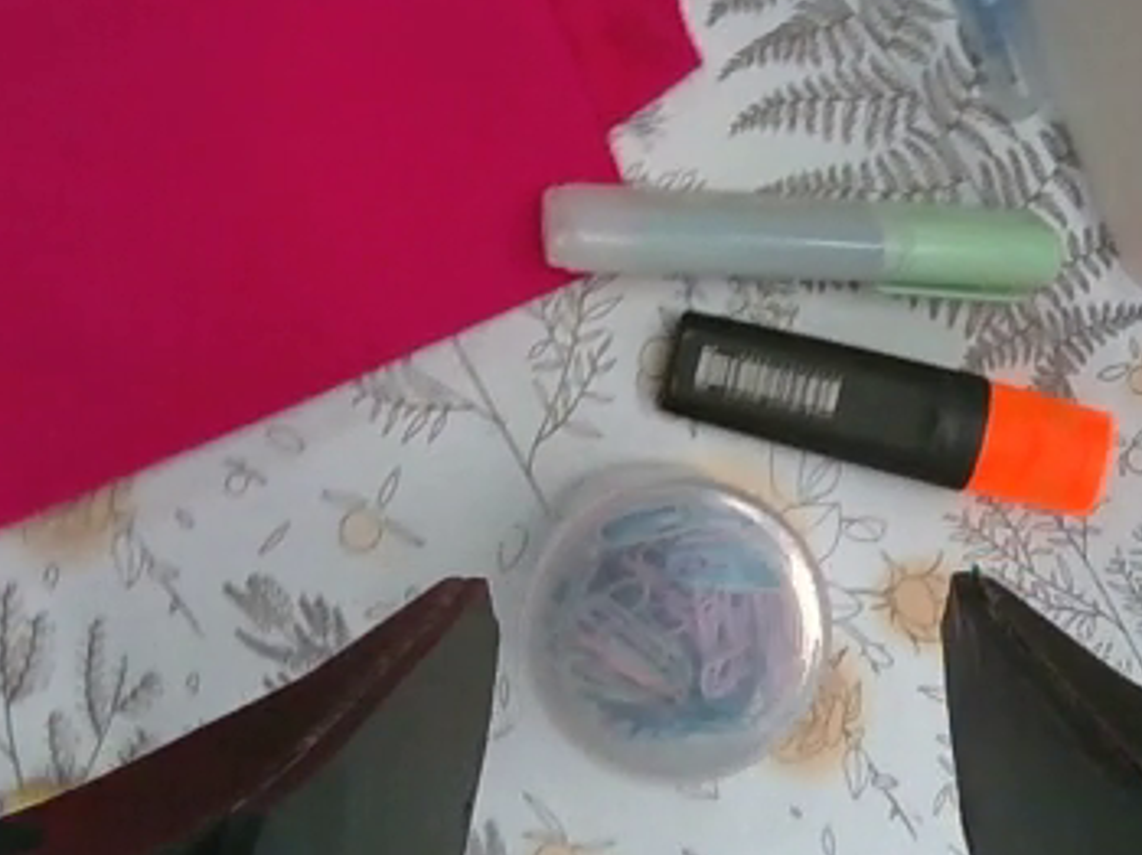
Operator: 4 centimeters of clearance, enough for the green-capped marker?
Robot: yes
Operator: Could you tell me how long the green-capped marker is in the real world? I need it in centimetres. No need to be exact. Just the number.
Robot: 12
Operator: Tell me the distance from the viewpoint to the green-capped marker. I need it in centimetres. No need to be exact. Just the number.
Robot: 28
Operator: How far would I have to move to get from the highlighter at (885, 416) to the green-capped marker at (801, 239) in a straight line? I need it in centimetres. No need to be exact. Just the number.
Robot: 5
